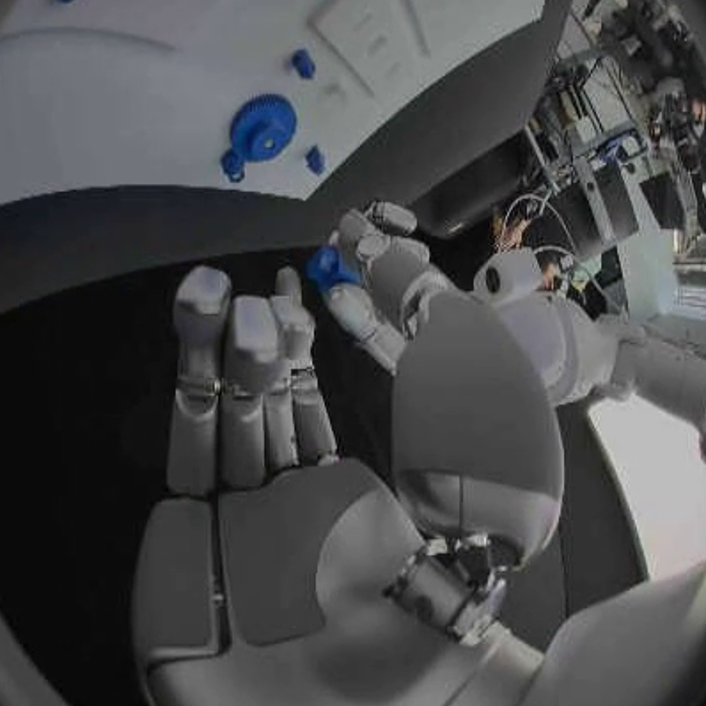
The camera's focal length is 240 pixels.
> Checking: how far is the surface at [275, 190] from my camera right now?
11 in
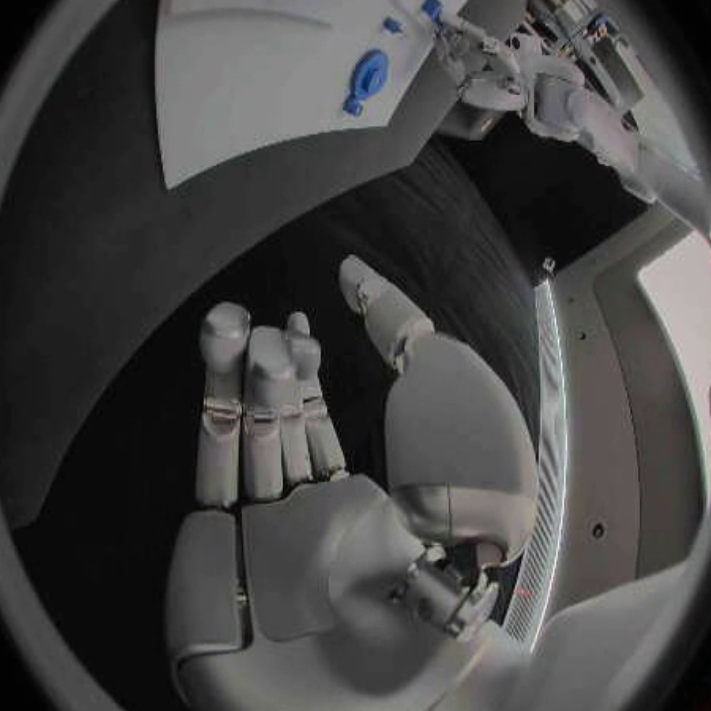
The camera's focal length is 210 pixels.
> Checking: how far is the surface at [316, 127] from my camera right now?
8 in
